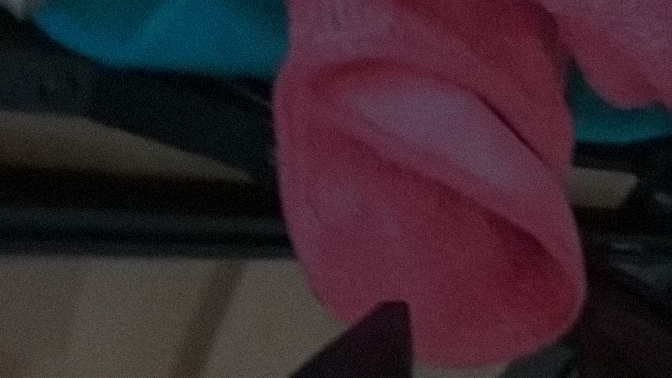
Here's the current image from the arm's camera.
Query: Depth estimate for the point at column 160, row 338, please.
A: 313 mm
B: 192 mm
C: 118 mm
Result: A
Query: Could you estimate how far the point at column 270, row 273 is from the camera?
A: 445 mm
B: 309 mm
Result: B
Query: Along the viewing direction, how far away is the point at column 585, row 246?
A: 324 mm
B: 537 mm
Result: A
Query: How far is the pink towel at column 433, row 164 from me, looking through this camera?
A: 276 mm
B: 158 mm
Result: B
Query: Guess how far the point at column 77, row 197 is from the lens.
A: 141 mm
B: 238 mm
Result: B
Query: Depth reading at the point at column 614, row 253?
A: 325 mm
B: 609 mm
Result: A
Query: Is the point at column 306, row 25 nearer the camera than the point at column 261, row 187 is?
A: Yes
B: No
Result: A
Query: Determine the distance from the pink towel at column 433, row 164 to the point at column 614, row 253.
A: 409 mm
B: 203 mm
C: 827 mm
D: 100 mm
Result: B
